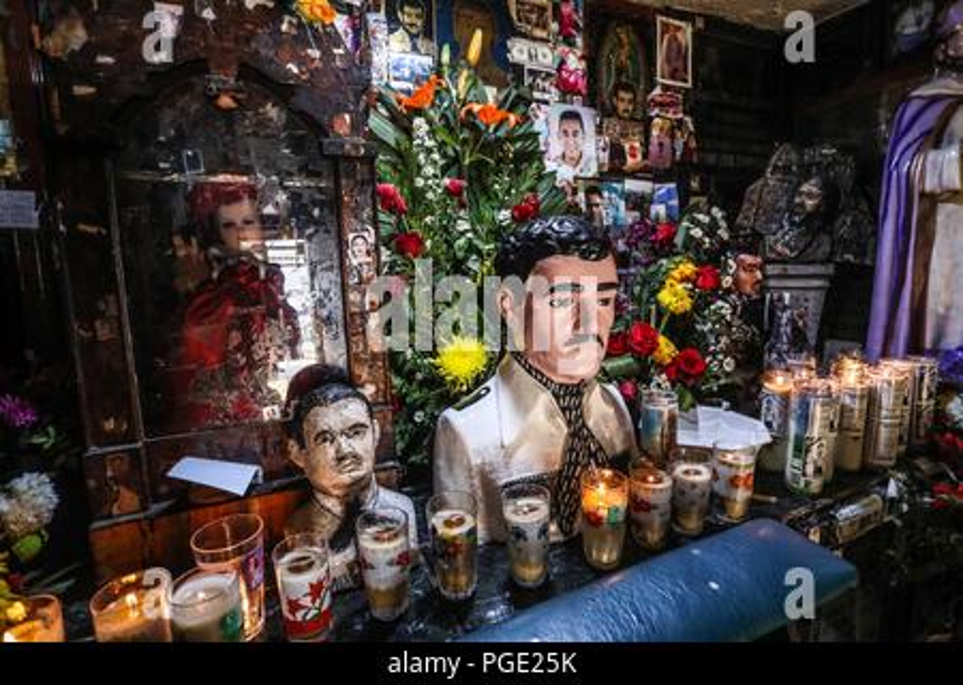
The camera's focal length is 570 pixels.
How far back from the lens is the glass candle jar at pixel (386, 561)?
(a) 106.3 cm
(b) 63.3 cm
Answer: (b) 63.3 cm
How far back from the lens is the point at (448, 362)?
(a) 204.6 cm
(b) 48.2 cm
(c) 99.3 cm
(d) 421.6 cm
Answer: (c) 99.3 cm
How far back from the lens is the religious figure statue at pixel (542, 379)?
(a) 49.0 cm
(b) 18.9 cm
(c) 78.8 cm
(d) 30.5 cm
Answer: (c) 78.8 cm
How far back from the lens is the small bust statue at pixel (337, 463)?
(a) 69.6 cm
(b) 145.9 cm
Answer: (a) 69.6 cm
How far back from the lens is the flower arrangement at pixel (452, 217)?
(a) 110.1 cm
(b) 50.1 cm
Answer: (a) 110.1 cm
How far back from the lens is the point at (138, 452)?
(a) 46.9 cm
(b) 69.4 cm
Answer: (b) 69.4 cm
